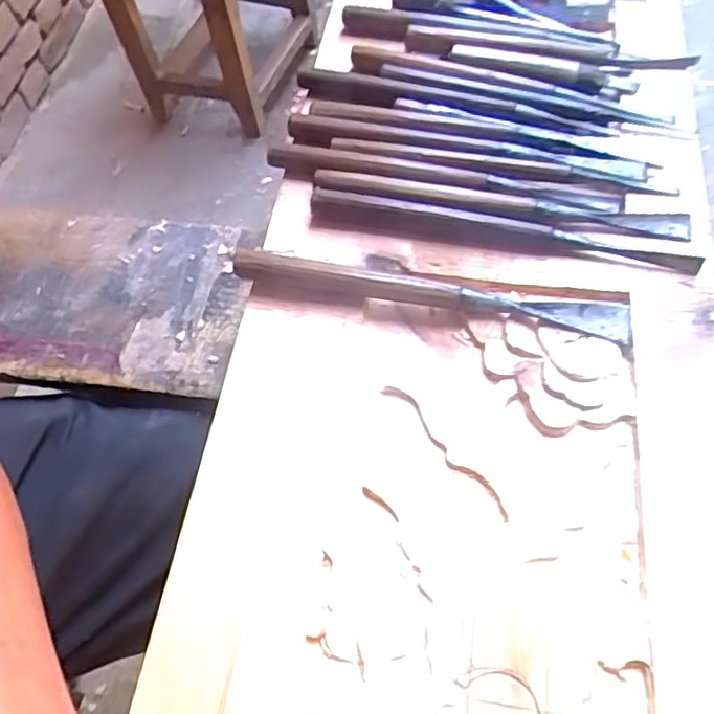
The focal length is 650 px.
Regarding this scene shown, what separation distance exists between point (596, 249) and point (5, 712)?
0.401 m

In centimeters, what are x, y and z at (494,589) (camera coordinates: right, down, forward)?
(7.1, 12.0, 33.6)

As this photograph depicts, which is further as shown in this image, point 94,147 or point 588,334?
point 94,147

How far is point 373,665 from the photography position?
12.57 inches

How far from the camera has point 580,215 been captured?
44.3cm

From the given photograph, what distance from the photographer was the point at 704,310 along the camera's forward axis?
16.00 inches

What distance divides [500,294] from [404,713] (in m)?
0.246

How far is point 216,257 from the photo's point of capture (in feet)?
1.646

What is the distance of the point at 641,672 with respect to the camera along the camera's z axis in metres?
0.315

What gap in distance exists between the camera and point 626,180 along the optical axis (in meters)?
0.458

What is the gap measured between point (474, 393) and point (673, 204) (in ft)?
0.656

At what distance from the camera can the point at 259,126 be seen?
133.8 centimetres

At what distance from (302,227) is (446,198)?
4.00 inches

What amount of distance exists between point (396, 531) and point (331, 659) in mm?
72

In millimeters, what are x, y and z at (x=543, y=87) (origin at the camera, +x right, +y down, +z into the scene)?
(144, -208, 502)

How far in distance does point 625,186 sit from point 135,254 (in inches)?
14.47

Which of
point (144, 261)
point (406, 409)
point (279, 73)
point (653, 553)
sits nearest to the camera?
point (653, 553)

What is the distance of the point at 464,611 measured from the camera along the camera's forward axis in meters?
0.332

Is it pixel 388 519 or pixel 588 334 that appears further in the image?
pixel 588 334

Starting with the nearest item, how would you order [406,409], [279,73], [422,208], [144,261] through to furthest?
[406,409] < [422,208] < [144,261] < [279,73]

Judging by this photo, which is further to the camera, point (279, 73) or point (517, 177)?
point (279, 73)

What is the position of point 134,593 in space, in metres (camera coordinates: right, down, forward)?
(-0.146, 0.155, 0.429)

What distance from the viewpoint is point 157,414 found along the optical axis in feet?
1.488
